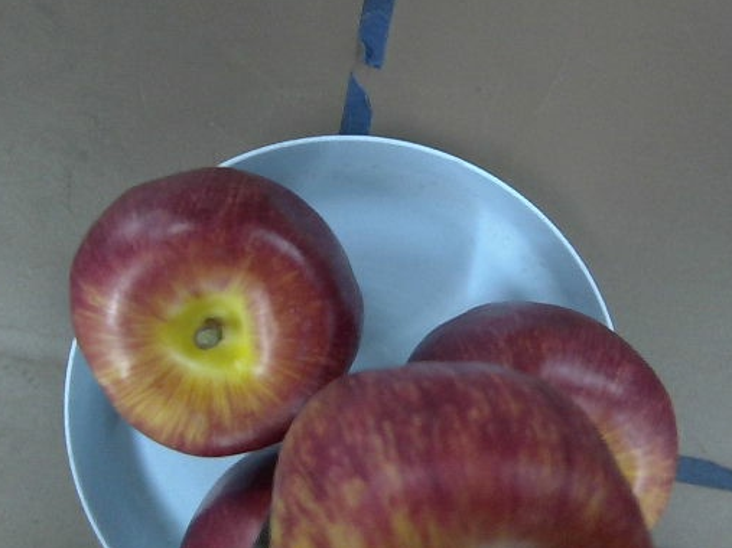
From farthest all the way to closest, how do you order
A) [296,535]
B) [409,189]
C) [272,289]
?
[409,189]
[272,289]
[296,535]

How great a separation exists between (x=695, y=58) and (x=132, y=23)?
191 mm

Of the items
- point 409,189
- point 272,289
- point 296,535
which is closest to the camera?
point 296,535

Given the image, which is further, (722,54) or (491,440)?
(722,54)

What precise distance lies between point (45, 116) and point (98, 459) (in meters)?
0.116

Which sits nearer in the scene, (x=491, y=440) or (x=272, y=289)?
(x=491, y=440)

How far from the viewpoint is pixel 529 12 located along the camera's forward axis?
0.222 meters

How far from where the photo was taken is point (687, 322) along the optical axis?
0.776ft

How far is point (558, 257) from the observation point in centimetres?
21.7

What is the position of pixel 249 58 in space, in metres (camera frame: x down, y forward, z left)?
(-0.072, 0.224, 0.039)

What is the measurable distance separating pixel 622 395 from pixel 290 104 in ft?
0.456

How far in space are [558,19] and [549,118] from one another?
0.033 m

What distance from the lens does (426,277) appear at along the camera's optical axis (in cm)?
23.0

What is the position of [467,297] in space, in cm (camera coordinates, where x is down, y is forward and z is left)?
(0.8, 23.1, -3.5)

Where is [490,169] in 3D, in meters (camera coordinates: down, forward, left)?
(-0.036, 0.229, -0.043)

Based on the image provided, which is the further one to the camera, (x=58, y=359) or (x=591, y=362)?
(x=58, y=359)

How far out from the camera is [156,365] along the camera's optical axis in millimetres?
164

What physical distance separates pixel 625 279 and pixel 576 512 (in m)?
0.147

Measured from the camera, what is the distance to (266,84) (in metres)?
0.225

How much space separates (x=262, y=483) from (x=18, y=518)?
0.358 feet

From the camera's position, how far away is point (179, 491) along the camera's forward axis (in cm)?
23.4

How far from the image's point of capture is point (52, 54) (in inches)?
8.78

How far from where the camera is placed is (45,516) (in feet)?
0.797
